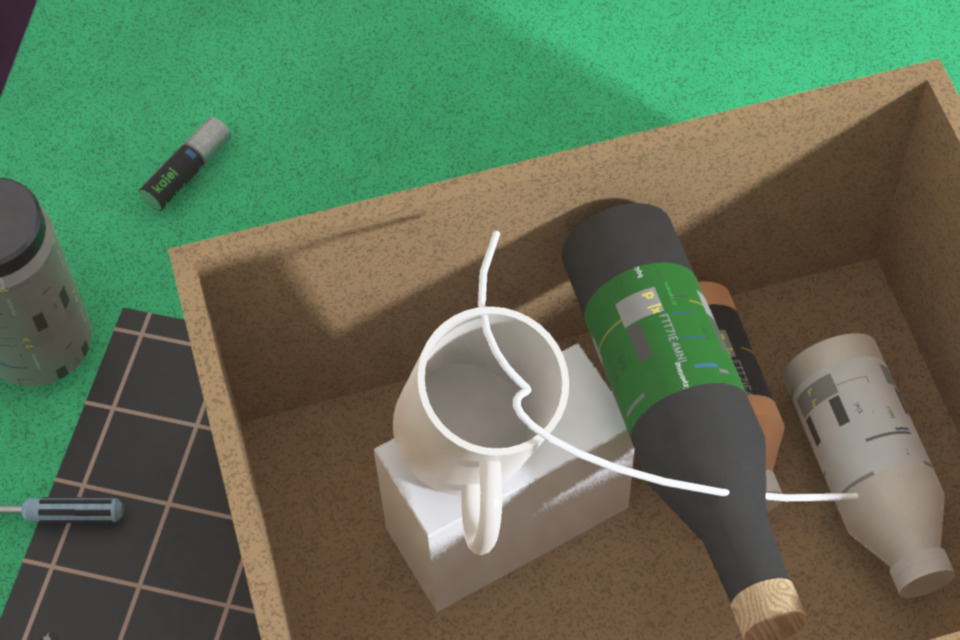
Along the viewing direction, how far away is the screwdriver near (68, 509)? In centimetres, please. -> 102.3 cm
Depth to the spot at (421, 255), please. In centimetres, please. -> 96.7 cm
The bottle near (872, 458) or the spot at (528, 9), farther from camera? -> the spot at (528, 9)
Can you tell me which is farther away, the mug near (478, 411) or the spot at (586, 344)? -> the spot at (586, 344)
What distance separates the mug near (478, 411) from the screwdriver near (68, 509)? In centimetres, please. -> 24.5 cm
